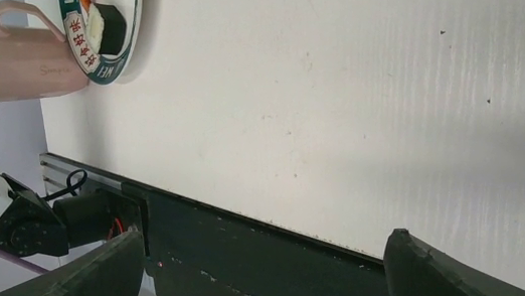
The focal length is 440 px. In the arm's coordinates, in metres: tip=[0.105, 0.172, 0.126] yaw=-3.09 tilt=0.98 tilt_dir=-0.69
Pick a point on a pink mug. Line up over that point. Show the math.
Pink mug: at (23, 60)
Where the gripper would land: (431, 178)
Gap right in the image ≈ -0.430 m
Gap up in the image ≈ 0.060 m
Image right, in the arm's axes = (cos(yaw), sin(yaw)) = (cos(-3.09), sin(-3.09)) = (-0.999, -0.052)
Image up, in the arm's axes = (-sin(yaw), cos(yaw)) = (0.052, -0.999)
Move = gap right × image right + gap up × image up = -0.430 × (-0.999, -0.052) + 0.060 × (0.052, -0.999) = (0.433, -0.038) m
Target = tip + move = (0.105, 0.172) + (0.433, -0.038) = (0.538, 0.134) m
Distance to move = √(0.433² + (-0.038)²) = 0.435 m
Lined up before the move (within 0.02 m)? 0.435 ≥ 0.02, so no
